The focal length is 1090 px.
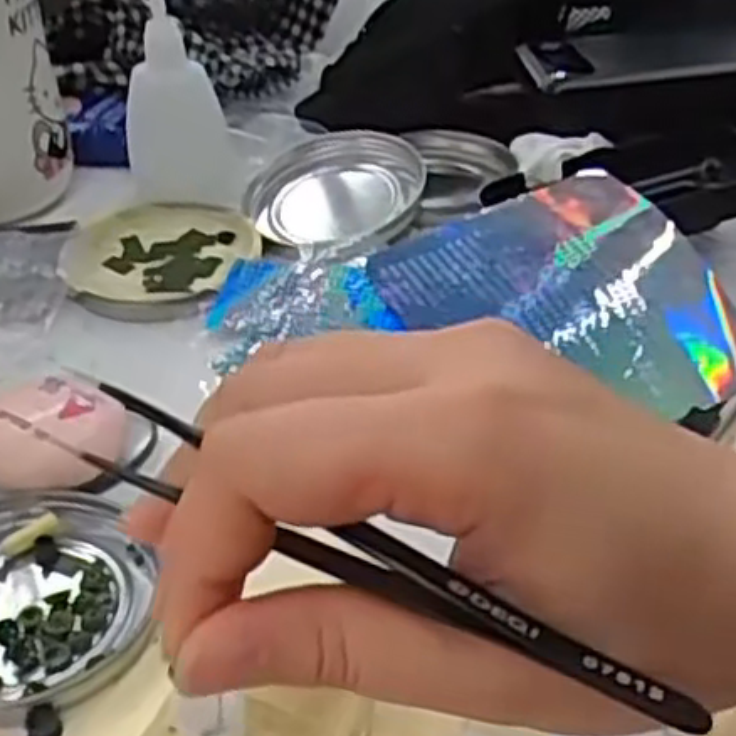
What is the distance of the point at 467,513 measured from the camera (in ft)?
0.585

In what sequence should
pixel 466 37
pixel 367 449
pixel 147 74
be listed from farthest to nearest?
pixel 466 37 → pixel 147 74 → pixel 367 449

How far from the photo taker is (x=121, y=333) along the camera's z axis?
1.359ft

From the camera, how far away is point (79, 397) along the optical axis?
344 millimetres

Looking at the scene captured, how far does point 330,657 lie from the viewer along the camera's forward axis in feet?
0.618

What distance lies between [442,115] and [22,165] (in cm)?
19.4

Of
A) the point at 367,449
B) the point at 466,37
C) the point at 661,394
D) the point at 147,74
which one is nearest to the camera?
the point at 367,449

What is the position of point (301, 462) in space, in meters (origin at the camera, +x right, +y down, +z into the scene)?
(-0.011, 0.015, 0.176)

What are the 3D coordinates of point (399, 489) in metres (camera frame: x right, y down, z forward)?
(0.005, 0.020, 0.178)

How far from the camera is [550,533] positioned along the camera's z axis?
178 mm

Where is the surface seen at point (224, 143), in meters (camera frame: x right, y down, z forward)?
(-0.065, -0.101, 0.494)

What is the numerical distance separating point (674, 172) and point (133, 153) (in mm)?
233

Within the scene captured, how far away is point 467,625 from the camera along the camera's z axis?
0.182 metres

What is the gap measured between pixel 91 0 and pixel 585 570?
0.504m

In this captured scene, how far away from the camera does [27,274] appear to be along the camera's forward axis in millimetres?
439

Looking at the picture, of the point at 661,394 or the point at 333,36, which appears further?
the point at 333,36

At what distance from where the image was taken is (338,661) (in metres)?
0.189

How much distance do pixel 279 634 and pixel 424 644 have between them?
25 mm

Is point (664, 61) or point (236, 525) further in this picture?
point (664, 61)

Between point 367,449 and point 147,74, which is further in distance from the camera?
point 147,74

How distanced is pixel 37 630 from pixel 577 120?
0.319 m

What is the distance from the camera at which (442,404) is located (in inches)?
6.98

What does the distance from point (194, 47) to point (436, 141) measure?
13.5 cm
